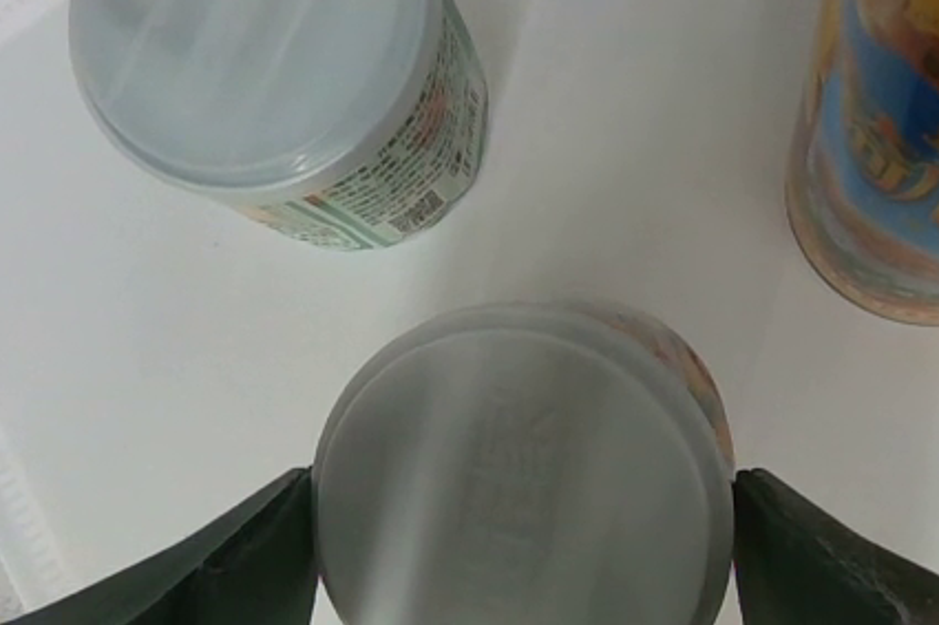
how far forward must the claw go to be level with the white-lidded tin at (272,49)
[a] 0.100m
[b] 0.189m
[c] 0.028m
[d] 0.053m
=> [d]
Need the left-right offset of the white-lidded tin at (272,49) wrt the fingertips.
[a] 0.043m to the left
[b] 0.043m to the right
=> [a]
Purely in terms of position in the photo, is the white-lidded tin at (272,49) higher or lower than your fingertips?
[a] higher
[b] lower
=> [a]
